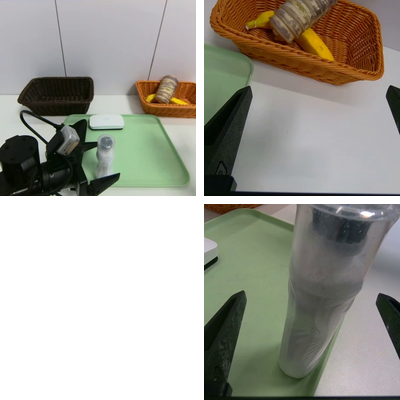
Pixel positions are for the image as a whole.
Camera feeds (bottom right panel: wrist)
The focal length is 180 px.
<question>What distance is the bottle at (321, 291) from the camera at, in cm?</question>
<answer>Around 8.6 centimeters</answer>
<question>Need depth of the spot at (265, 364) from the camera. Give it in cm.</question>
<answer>Around 16.8 centimeters</answer>
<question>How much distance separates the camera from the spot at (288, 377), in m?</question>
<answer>Around 0.165 meters</answer>
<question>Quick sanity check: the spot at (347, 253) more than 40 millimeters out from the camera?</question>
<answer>Yes</answer>
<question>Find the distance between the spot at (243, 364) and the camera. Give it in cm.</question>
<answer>Around 16.4 centimeters</answer>
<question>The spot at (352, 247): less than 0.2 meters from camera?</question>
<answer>Yes</answer>
